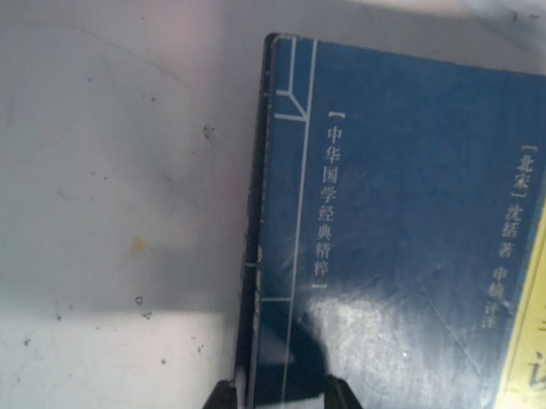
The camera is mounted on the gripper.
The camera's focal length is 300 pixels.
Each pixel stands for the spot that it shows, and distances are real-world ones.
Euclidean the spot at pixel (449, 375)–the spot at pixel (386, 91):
8.8 centimeters
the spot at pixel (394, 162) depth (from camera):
8.8 centimeters
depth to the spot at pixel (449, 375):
9.7 centimeters
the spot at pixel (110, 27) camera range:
10.0 centimeters
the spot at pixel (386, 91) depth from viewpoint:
8.6 centimeters
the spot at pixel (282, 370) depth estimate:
9.2 centimeters
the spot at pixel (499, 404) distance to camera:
10.0 centimeters
